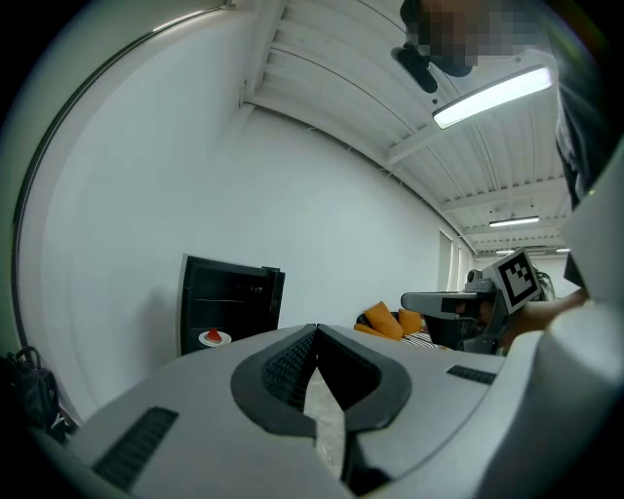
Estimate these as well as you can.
Input: How far back from the lens is point (257, 250) (m)?
Output: 1.23
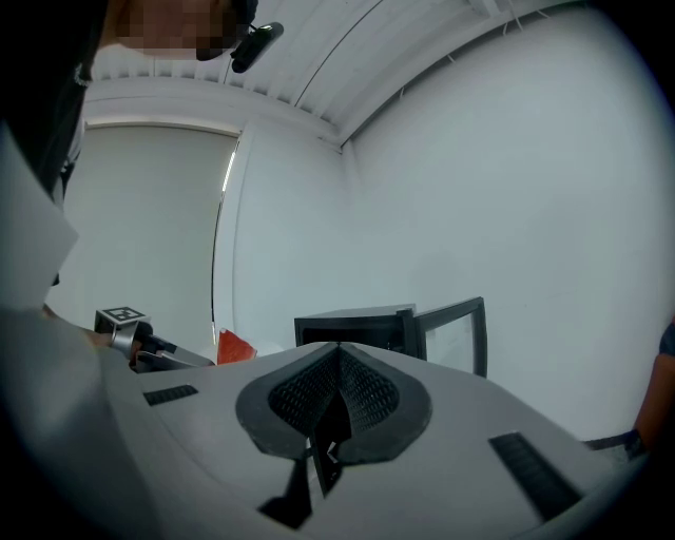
Input: How far back from the lens is point (266, 232) (m)?
Output: 0.93
